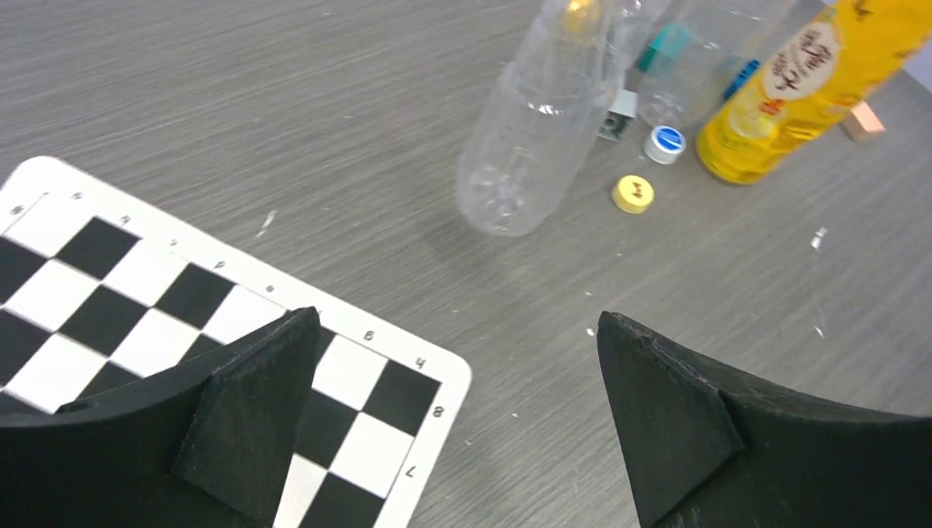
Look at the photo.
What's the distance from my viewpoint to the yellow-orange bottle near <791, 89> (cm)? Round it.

33 cm.

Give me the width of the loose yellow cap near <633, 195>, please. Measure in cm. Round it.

3 cm.

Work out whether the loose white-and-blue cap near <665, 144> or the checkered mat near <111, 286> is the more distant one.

The loose white-and-blue cap.

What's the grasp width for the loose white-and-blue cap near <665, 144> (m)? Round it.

0.03 m.

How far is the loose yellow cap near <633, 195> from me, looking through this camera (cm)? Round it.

38 cm.

